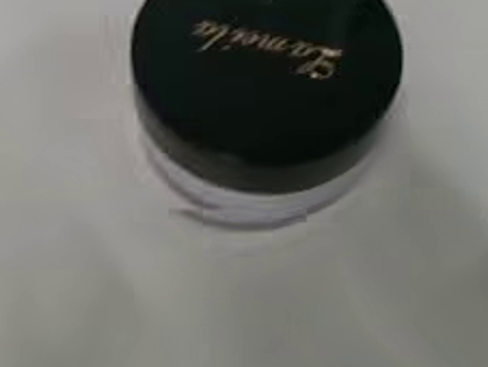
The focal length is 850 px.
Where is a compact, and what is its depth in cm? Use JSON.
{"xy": [266, 44], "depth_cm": 16.0}
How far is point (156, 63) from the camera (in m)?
0.161
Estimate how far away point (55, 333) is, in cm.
16.3
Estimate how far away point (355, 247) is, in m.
0.167
